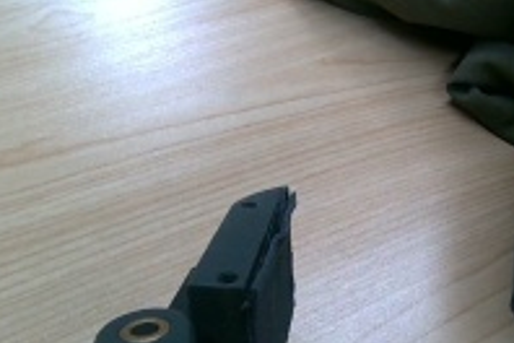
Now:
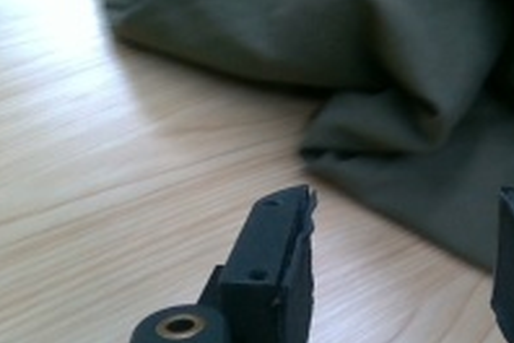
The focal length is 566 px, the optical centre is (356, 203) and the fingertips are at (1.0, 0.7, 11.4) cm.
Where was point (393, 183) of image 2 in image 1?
out of view
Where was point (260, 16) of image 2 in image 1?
out of view
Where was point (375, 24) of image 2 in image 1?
out of view
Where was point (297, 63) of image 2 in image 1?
[466, 10]
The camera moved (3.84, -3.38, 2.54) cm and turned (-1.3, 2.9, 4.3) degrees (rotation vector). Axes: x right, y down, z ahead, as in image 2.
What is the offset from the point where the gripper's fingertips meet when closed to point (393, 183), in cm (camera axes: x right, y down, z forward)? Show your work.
In image 1: out of view, so can't triangulate
Depth ≈ 18.5 cm
Right of the camera = (x - centre x) * depth / focal length = (393 - 356) * 18.5 / 566 = 1.2 cm
Down from the camera = (y - centre y) * depth / focal length = (183 - 203) * 18.5 / 566 = -0.7 cm
Offset = (right, down, depth) - fingertips = (1.2, -0.7, 18.5) - (1.0, 0.7, 11.4) = (0.2, -1.4, 7.1) cm
Between the fingers? no
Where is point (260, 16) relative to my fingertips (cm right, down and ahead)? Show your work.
In image 1: out of view, so can't triangulate
Depth ≈ 18.8 cm
Right of the camera = (x - centre x) * depth / focal length = (260 - 356) * 18.8 / 566 = -3.2 cm
Down from the camera = (y - centre y) * depth / focal length = (16 - 203) * 18.8 / 566 = -6.2 cm
Offset = (right, down, depth) - fingertips = (-3.2, -6.2, 18.8) - (1.0, 0.7, 11.4) = (-4.2, -6.9, 7.4) cm
Between the fingers? no
